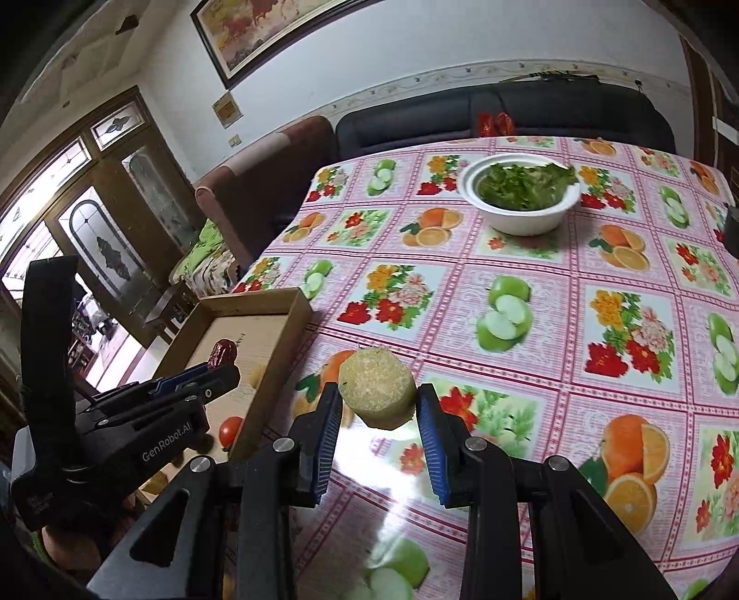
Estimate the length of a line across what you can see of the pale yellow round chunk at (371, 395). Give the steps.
True size: about 2.7 cm
Endpoints: (355, 412), (403, 364)
Size in the image = sqrt((403 - 355)^2 + (412 - 364)^2) = 68 px
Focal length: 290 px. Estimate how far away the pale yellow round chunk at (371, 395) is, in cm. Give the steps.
Depth = focal length * true size / size in the image = 290 * 2.7 / 68 = 11.5 cm
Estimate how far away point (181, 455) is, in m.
0.232
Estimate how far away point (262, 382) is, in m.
0.235
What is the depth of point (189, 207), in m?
2.613
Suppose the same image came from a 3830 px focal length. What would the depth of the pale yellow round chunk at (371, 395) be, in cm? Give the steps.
Depth = focal length * true size / size in the image = 3830 * 2.7 / 68 = 152.1 cm
